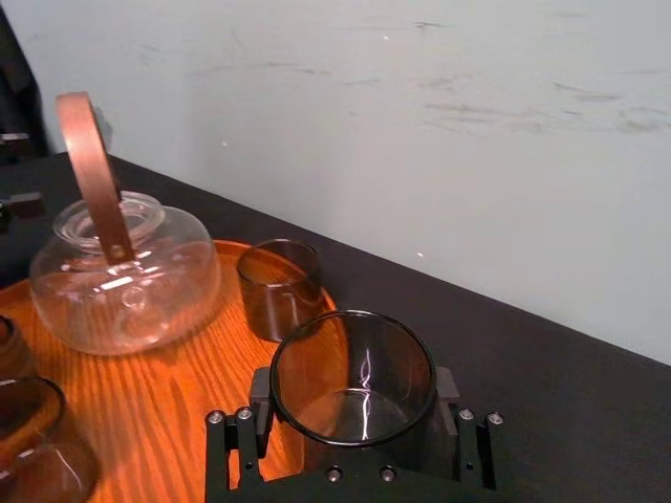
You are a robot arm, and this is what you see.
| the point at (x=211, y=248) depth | 0.350 m |
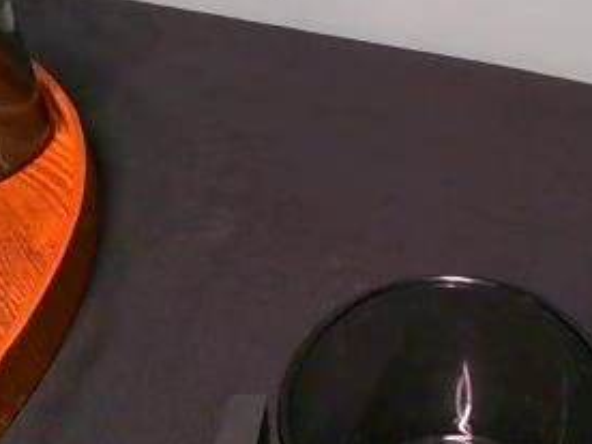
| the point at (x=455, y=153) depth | 0.314 m |
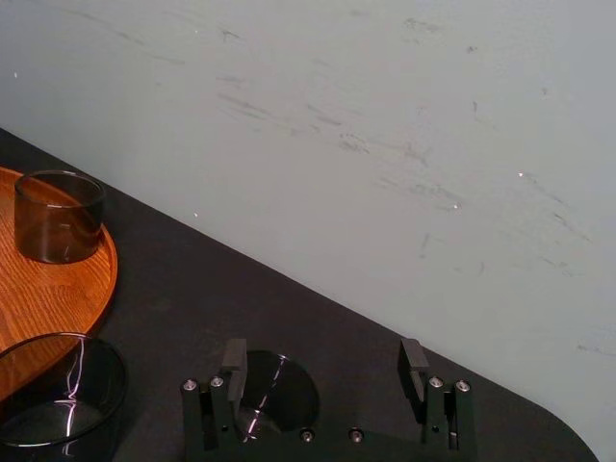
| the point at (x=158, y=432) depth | 0.238 m |
